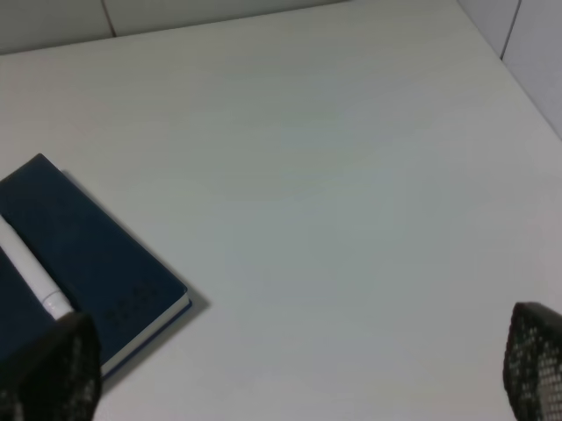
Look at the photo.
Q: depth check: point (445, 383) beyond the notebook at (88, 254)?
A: No.
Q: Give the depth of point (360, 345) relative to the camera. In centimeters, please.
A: 39.3 cm.
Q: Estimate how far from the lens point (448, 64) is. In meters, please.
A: 0.605 m.
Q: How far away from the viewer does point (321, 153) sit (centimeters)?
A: 52.2 cm.
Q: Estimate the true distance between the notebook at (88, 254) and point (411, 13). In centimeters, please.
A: 48.9 cm.
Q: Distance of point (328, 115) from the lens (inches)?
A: 22.0 in.
